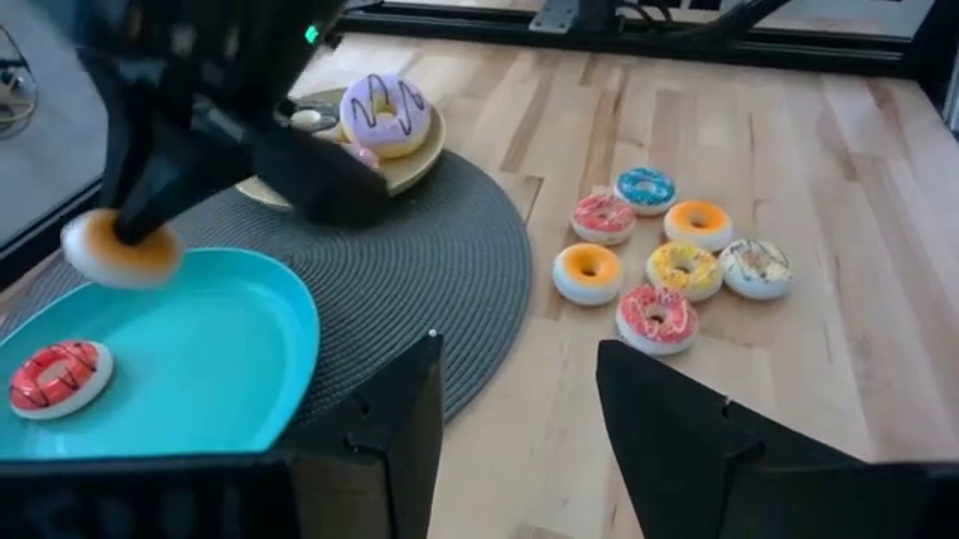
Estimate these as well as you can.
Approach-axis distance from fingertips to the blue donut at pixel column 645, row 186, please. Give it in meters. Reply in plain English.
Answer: Measured along the approach axis, the fingertips are short of the blue donut at pixel column 645, row 186 by 0.298 m.
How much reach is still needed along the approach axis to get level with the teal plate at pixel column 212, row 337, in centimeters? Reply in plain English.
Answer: The approach-axis offset between the TCP and the teal plate at pixel column 212, row 337 is 18.7 cm.
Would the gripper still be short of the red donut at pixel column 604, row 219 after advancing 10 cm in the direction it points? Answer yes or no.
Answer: Yes
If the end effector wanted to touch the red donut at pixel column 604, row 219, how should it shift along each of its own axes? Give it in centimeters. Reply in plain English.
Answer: In the gripper frame, the offset from the fingertips to the red donut at pixel column 604, row 219 is 8.1 cm to the right, 3.2 cm down and 26.6 cm forward.
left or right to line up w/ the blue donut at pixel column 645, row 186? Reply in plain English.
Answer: To grasp the blue donut at pixel column 645, row 186, the jaws have to slide right.
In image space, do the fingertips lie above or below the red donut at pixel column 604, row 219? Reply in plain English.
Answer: The fingertips appear below the red donut at pixel column 604, row 219 in the photo.
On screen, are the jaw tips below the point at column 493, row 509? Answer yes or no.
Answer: No.
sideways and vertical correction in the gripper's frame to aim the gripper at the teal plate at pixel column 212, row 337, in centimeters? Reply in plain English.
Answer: To line the gripper up with the teal plate at pixel column 212, row 337 in its own frame, it should move 19.0 cm to the left and 9.3 cm down.
